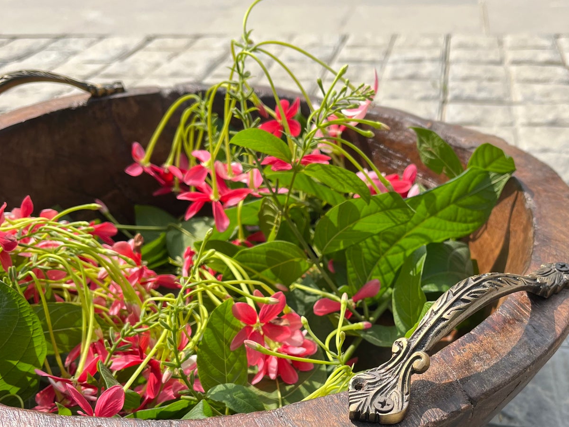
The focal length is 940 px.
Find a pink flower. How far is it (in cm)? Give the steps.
Position in the image: (272, 339)
Edge pixels: (246, 303), (297, 379)
Apparent size = √((297 − 246)² + (379 − 303)²) = 92 px
Actual size ≈ 4.2 cm
Distance = focal length × actual size / apparent size = 940 × 4.2 / 92 = 42.9 cm
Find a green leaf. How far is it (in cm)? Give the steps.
Position in the image: (426, 224)
Edge pixels: (348, 275), (507, 174)
Apparent size = √((507 − 348)² + (275 − 174)²) = 188 px
Actual size ≈ 9.5 cm
Distance = focal length × actual size / apparent size = 940 × 9.5 / 188 = 47.5 cm
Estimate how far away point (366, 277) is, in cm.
48.3
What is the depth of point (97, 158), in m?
0.586
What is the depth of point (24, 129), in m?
0.543
